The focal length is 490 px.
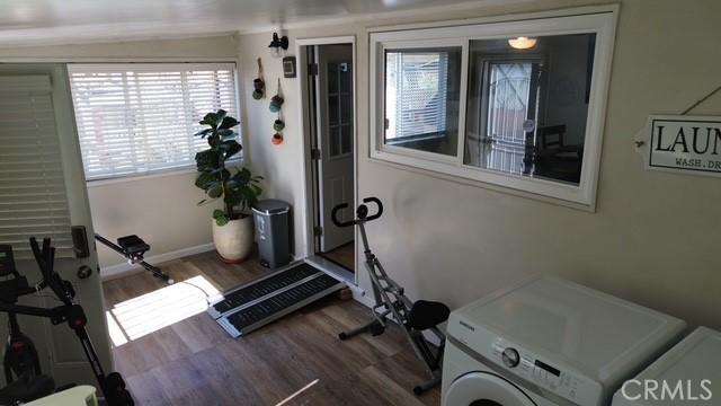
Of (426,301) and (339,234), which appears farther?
(339,234)

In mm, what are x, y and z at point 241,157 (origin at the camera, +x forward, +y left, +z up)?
(5410, 1326, 509)

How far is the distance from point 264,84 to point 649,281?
3797 mm

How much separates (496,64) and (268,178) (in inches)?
116

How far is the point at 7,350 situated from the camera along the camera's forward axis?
2303mm

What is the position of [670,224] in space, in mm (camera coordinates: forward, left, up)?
(2139, -1368, -97)

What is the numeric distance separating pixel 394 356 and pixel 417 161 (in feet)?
4.48

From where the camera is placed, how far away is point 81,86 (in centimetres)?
429

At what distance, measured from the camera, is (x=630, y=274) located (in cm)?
232

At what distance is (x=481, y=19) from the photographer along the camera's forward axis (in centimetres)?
274

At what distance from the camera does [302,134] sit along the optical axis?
14.7 feet

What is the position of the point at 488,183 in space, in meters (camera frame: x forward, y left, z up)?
(2.91, -0.77, 0.12)

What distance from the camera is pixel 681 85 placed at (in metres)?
2.01

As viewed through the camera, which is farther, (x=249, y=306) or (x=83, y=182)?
(x=249, y=306)

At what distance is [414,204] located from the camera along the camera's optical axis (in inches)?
136

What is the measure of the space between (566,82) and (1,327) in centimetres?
326

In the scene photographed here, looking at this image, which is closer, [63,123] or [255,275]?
[63,123]

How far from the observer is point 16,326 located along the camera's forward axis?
232 cm

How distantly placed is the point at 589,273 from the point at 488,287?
67 centimetres

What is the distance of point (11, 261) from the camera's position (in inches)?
90.3

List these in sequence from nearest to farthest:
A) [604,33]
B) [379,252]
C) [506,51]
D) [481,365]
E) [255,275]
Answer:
[481,365] < [604,33] < [506,51] < [379,252] < [255,275]

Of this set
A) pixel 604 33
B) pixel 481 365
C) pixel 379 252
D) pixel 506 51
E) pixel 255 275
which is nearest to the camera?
pixel 481 365

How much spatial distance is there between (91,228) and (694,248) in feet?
9.56
